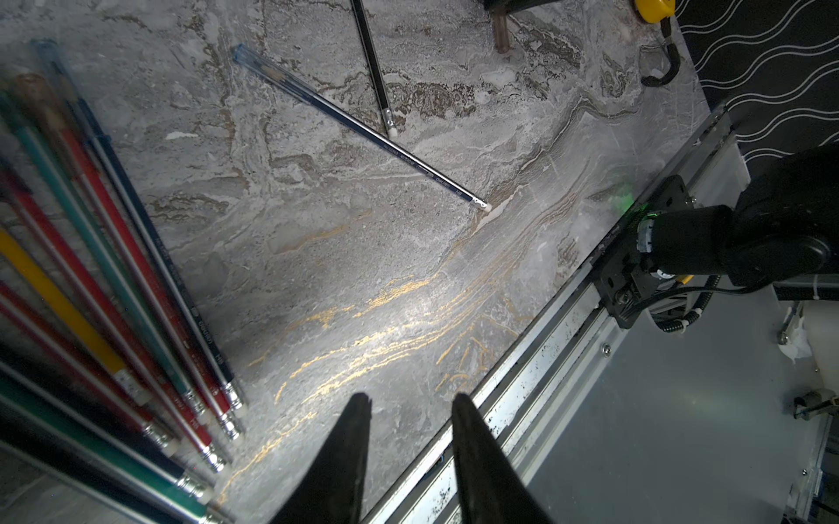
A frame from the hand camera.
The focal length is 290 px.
<question>Along the line the hand is pointing, how far ahead of the fingertips does the pencils seen at x=104, y=291 lie in cm?</question>
<answer>5.6 cm</answer>
<question>Need to know: does aligning with the pencils seen at x=104, y=291 require a leftward move of the jaws? True or false?</question>
<answer>true</answer>
<question>up or down, end-effector frame, gripper line to the pencils seen at x=104, y=291, how far
Use cm.</question>
<answer>up 0.6 cm</answer>
